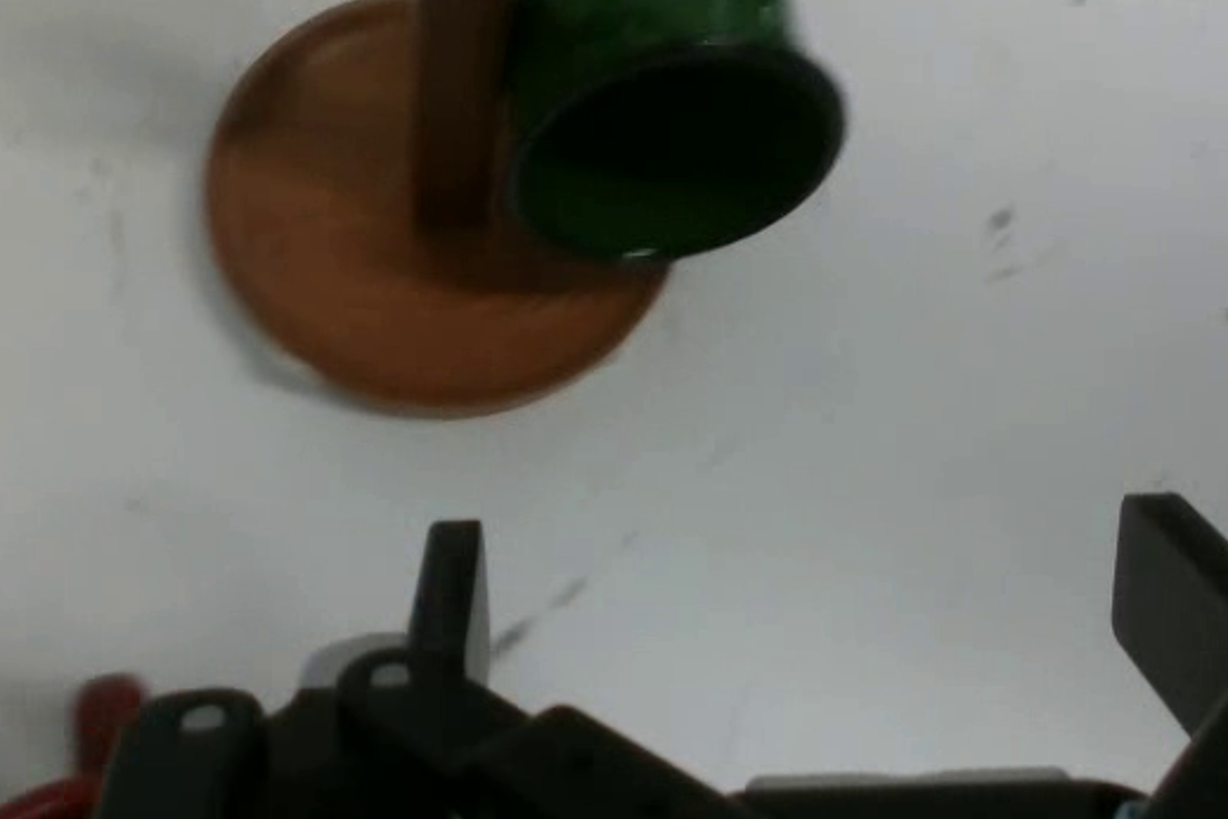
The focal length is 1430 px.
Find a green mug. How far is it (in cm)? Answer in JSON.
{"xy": [680, 124], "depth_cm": 42.3}
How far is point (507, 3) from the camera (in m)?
0.339
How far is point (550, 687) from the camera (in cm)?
40.7
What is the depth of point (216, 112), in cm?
46.8
